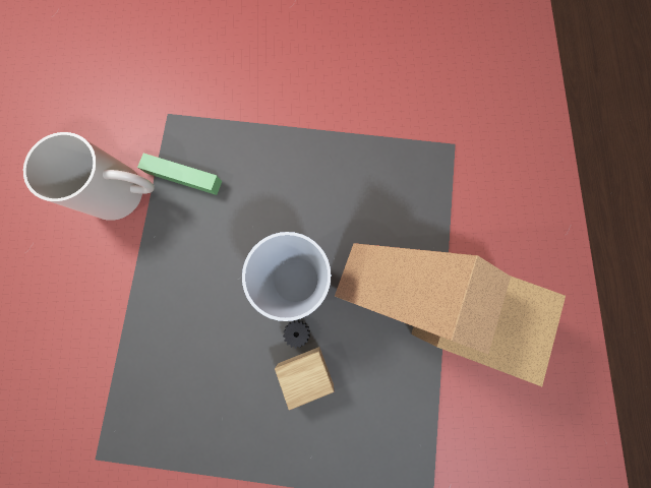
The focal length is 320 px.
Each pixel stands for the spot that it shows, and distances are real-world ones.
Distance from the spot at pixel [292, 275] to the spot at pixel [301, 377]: 119mm
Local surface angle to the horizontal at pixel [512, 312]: 0 deg
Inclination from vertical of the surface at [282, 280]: 90 deg
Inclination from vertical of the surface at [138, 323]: 90 deg
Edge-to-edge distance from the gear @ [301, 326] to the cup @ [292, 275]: 16mm
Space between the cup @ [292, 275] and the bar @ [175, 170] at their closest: 119mm
